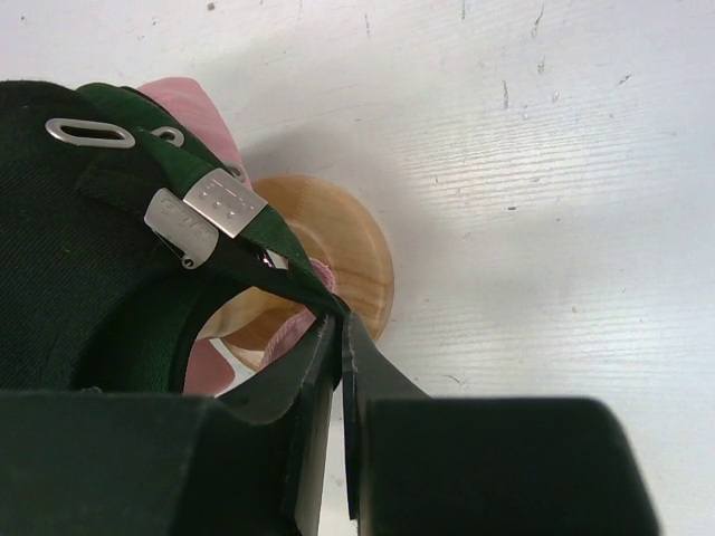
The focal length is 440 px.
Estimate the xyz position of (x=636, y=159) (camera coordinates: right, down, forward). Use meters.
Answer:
(0.160, -0.066, 0.249)

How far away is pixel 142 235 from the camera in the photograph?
0.138 metres

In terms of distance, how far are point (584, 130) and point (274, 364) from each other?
0.243 meters

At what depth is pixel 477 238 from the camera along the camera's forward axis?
0.286 m

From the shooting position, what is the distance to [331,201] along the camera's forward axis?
29.5 cm

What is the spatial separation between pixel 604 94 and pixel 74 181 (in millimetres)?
268

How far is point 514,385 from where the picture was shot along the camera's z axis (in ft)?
0.960

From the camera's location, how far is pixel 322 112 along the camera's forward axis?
310mm

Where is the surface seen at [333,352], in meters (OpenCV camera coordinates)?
(-0.006, 0.019, 0.106)

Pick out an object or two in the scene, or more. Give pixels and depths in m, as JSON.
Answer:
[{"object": "metal buckle", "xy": [225, 203], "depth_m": 0.147}, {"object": "dark green cap", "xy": [285, 255], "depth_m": 0.147}]

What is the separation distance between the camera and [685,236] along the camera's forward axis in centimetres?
24.6

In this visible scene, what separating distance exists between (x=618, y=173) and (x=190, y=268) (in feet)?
0.790

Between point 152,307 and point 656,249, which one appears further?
point 656,249

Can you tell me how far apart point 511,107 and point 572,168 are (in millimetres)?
52

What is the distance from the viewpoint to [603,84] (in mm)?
249

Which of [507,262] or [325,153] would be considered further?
[325,153]

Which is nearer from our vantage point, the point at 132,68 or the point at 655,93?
the point at 655,93

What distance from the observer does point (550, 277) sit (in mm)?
275
